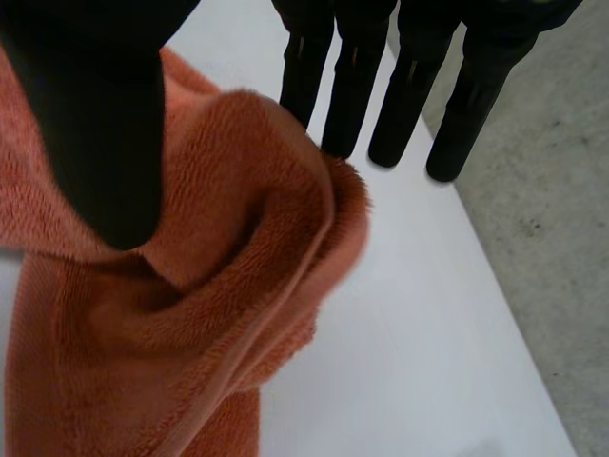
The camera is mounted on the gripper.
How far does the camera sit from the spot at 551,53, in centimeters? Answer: Around 47.9 cm.
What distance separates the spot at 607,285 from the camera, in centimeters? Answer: Around 44.7 cm.
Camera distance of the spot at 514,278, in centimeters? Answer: Around 52.0 cm.
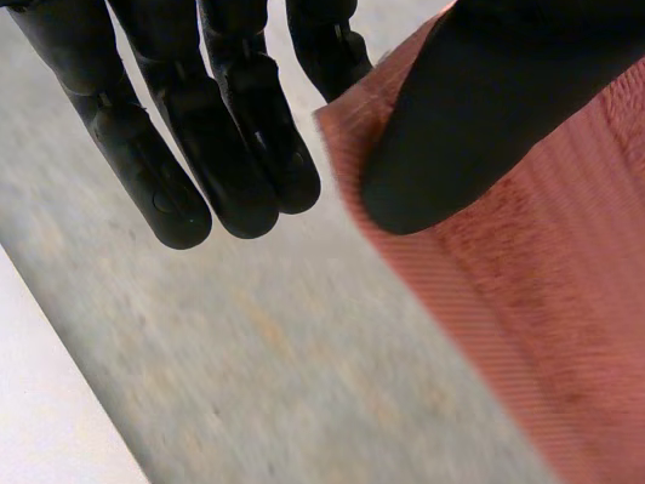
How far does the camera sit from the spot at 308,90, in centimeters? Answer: Around 66.9 cm.
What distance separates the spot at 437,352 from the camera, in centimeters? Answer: Around 55.3 cm.
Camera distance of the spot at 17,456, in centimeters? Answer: Around 43.6 cm.
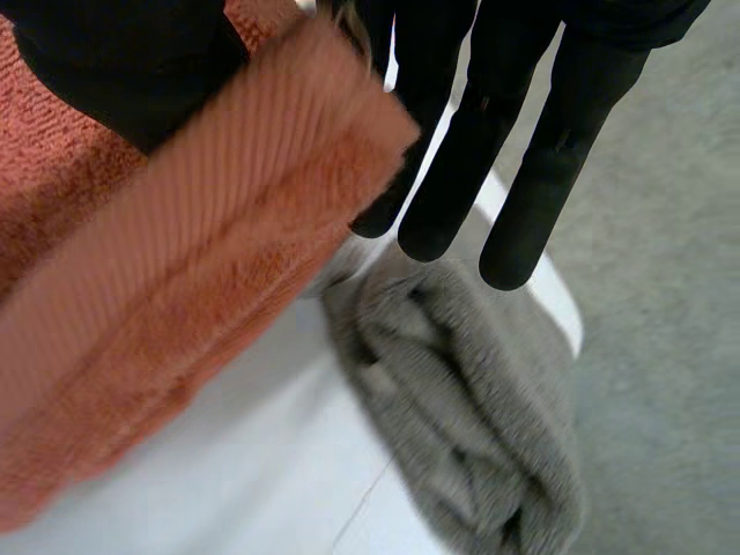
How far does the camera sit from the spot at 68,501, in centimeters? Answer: Around 15.1 cm.
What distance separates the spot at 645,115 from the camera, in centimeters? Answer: Around 48.8 cm.
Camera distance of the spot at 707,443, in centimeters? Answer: Around 58.4 cm.
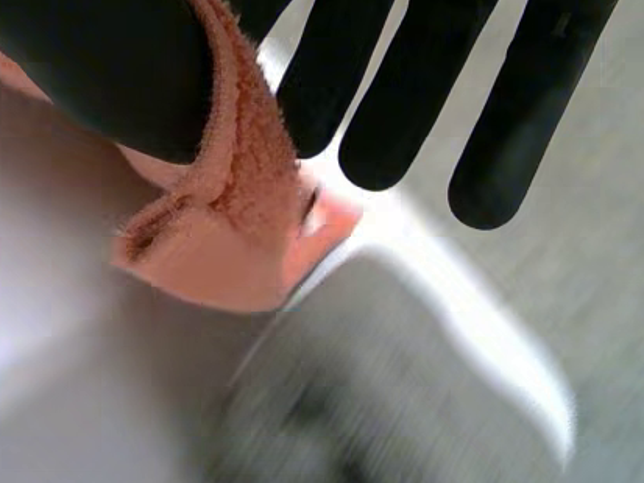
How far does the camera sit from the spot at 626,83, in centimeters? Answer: Around 51.0 cm.
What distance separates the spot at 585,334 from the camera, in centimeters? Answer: Around 58.6 cm.
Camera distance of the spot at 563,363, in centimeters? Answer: Around 60.1 cm.
